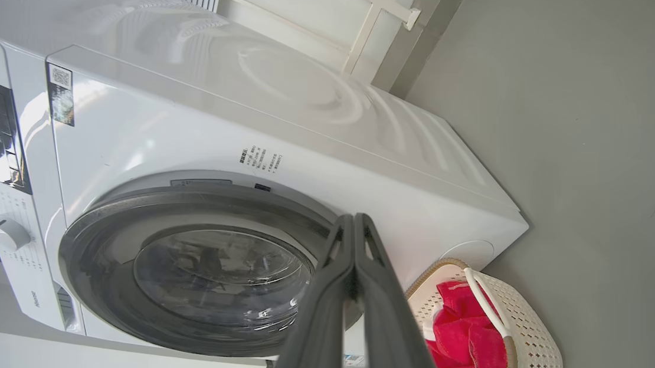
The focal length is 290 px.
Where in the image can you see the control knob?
[6, 233]

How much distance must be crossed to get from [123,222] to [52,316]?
382 millimetres

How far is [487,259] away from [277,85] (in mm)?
481

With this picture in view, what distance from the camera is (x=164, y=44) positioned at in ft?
1.371

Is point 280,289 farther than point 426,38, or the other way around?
point 426,38

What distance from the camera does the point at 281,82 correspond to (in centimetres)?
49.4

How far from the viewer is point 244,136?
0.357m

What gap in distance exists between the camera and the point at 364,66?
47.89 inches

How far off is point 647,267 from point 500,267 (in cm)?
22.8

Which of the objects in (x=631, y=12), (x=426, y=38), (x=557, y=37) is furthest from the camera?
(x=426, y=38)

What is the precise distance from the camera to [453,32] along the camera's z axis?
929mm

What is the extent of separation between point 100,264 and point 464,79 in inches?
36.46

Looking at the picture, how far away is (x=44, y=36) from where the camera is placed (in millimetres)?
321

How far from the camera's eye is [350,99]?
1.882ft

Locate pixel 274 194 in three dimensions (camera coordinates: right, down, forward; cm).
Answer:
(-6.6, 1.4, 37.0)

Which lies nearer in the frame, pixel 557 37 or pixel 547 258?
pixel 547 258

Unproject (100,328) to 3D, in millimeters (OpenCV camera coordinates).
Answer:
(-437, 278, 569)

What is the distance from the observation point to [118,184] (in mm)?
394
